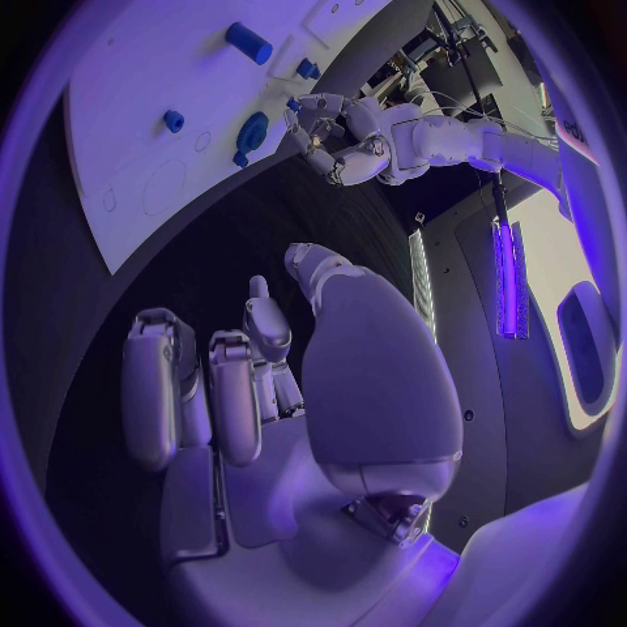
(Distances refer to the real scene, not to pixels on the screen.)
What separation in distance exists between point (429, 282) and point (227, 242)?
256.2 centimetres

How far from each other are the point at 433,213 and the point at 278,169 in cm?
310.6

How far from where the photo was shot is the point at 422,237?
2469 mm

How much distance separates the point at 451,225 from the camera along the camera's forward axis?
2.10m

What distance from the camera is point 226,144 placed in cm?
18.9

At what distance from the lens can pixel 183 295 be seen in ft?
0.87

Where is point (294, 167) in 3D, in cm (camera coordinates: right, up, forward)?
(-5.2, 42.7, 56.1)

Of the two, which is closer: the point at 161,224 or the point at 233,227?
the point at 161,224

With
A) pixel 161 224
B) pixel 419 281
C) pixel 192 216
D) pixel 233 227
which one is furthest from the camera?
pixel 419 281

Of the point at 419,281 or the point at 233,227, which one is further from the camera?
the point at 419,281

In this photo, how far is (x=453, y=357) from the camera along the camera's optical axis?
1524 millimetres

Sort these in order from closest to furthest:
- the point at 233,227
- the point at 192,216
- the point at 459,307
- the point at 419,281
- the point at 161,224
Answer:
the point at 161,224 → the point at 192,216 → the point at 233,227 → the point at 459,307 → the point at 419,281

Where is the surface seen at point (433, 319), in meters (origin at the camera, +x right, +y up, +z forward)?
(1.556, -0.066, 1.880)

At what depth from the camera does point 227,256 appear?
1.133 feet

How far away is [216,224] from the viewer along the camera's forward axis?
319 millimetres

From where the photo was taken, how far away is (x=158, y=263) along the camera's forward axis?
22.7cm

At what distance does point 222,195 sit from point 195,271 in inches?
6.03

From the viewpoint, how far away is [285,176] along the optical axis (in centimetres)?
51.5

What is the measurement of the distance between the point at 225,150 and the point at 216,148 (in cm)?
2.6

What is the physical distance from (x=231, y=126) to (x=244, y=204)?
0.724 feet

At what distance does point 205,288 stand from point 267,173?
33.2 centimetres

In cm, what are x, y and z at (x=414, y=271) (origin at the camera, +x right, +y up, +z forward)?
(159.9, 50.6, 234.3)
